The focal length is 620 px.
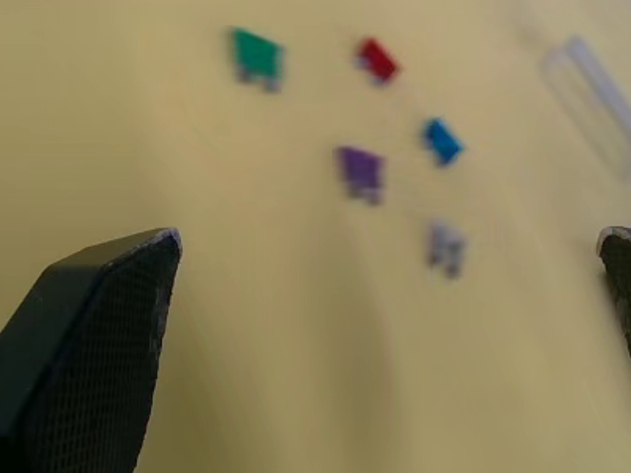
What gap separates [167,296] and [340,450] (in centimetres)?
8.4

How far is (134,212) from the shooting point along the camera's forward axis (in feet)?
0.494

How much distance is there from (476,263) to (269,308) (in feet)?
0.350

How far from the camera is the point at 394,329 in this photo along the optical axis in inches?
7.70

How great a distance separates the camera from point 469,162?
27.0 centimetres

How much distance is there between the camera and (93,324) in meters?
0.069

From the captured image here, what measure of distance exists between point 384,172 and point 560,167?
0.514 feet

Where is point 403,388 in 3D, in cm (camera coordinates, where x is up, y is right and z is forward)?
(-4.6, 2.7, 18.7)

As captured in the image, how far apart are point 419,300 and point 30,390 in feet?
0.533

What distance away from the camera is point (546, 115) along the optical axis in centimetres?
35.2

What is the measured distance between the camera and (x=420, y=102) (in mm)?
263

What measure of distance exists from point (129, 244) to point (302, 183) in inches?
4.38

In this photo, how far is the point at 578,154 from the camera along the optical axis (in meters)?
0.362

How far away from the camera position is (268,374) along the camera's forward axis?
156 mm

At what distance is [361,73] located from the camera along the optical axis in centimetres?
24.3

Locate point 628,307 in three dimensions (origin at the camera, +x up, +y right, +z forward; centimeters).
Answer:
(-1.1, 4.8, 9.2)

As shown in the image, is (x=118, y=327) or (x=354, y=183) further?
(x=354, y=183)

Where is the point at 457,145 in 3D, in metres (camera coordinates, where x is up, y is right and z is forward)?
(0.040, 0.062, 0.265)

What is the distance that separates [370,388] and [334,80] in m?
0.114
